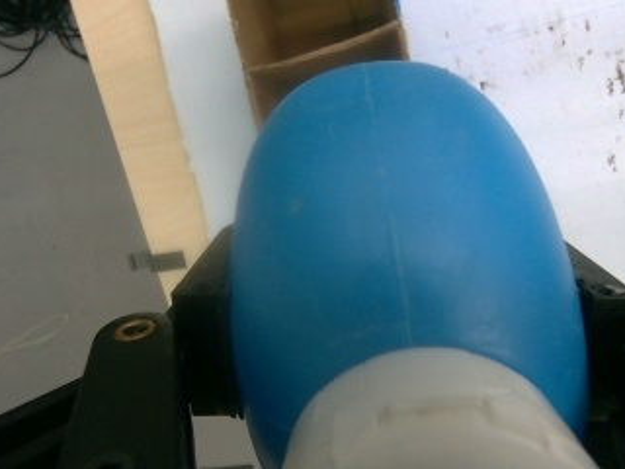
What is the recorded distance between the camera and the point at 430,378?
0.188ft

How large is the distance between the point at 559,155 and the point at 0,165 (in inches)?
55.25

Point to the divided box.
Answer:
(319, 49)

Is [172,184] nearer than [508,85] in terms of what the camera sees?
No

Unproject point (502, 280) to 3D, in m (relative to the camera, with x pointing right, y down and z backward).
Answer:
(0.031, 0.007, -0.067)

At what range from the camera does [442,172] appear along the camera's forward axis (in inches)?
2.82

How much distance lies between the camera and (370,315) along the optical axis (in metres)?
0.066

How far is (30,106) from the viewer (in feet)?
3.916

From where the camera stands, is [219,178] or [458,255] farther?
[219,178]

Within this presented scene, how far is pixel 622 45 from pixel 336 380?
1.485 feet

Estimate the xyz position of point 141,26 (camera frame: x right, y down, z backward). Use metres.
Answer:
(-0.174, -0.213, -0.446)

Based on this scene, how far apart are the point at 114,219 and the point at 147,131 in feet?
2.771

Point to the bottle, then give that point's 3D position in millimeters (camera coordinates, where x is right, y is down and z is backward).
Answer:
[407, 225], at (16, -1, -69)

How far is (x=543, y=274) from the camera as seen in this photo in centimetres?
6.9

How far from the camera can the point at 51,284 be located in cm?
130.4

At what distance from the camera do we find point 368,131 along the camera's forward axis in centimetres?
7.7

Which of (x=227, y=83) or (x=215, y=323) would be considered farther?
(x=227, y=83)

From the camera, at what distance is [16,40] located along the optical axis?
115.6cm

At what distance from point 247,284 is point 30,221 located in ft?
4.707
